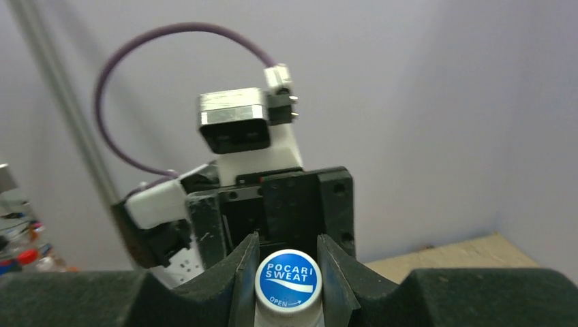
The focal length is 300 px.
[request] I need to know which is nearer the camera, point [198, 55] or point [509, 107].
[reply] Point [198, 55]
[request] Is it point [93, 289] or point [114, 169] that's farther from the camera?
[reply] Point [114, 169]
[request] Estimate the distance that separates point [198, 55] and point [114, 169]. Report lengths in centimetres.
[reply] About 35.1 cm
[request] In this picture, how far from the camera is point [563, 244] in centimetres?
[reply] About 69.8 cm
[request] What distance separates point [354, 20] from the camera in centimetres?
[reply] About 64.7 cm
